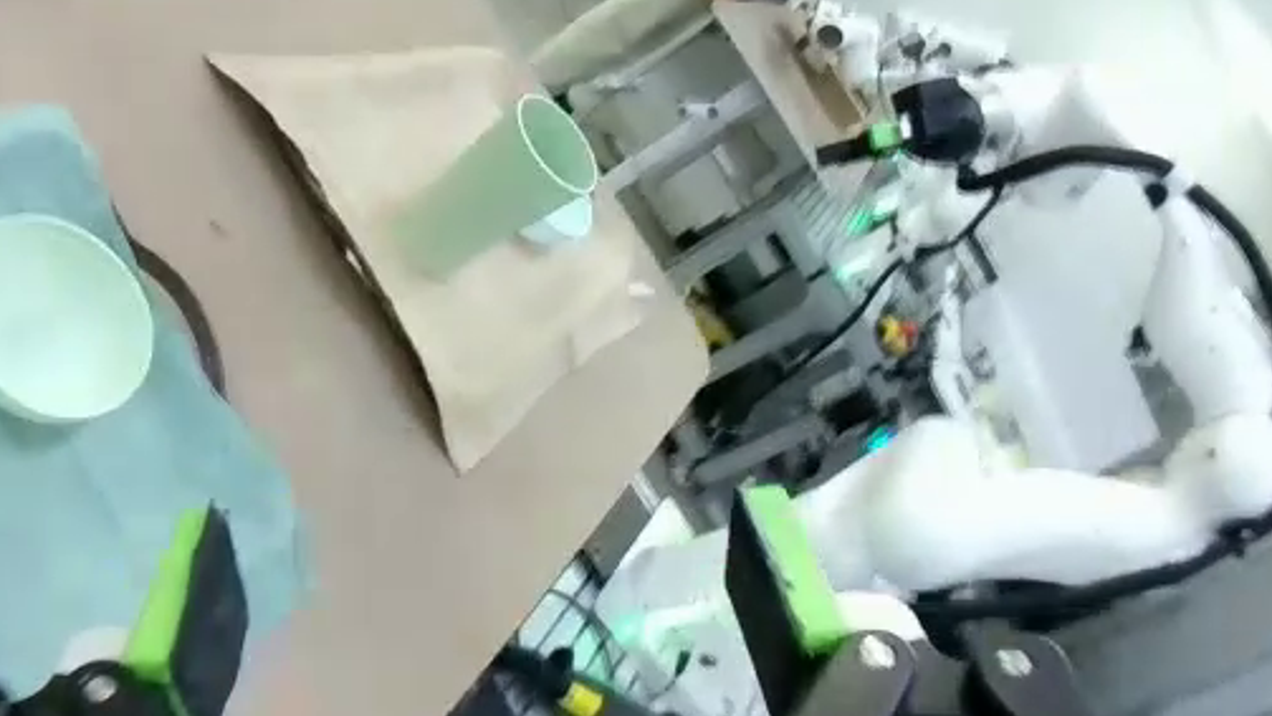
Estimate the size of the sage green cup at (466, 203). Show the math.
Real size: about 17.0 cm
Endpoints: (403, 246), (577, 130)
Size in the image = sqrt((577 - 403)^2 + (246 - 130)^2) = 209 px
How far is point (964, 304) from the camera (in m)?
2.63
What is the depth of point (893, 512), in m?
0.77
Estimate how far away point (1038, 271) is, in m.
2.50
